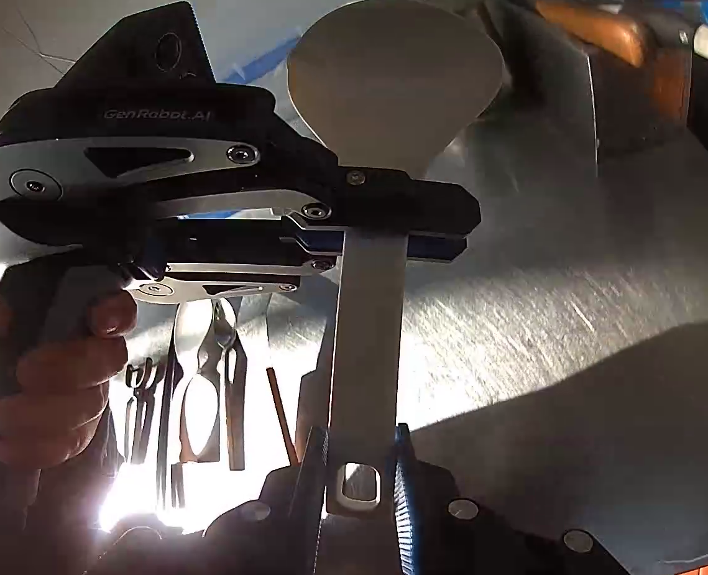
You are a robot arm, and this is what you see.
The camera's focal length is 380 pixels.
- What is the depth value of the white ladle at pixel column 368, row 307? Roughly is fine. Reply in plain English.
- Looks like 5 inches.
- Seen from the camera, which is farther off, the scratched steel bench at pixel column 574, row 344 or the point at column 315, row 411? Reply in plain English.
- I think the point at column 315, row 411.
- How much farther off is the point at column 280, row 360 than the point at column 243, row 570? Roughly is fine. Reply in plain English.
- The point at column 280, row 360 is farther by 12 inches.
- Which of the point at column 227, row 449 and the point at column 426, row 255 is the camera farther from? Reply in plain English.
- The point at column 227, row 449.
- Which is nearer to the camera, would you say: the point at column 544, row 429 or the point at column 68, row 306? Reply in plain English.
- The point at column 68, row 306 is nearer.
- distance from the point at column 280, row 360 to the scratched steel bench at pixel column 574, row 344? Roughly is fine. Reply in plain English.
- It comes to 10 inches.
